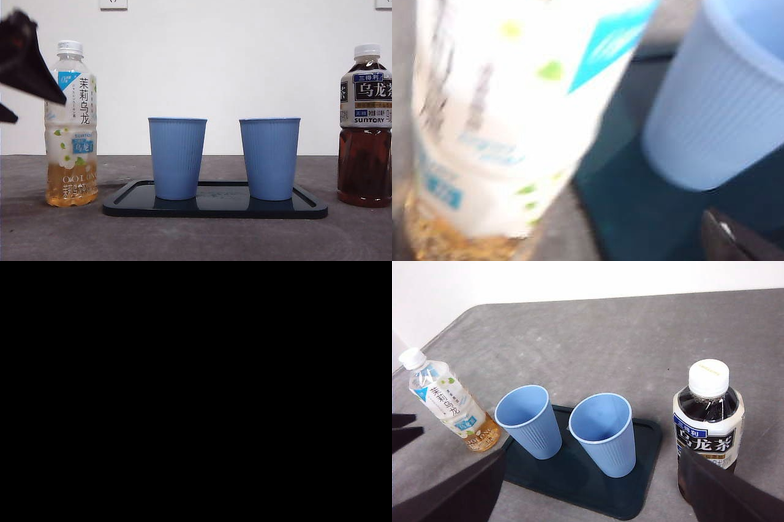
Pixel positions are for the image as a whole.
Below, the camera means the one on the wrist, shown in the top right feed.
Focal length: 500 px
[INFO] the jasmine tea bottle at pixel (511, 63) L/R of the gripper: left
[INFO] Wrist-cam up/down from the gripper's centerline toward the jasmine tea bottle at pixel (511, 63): up
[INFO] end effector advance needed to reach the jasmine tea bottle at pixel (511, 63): 0.01 meters
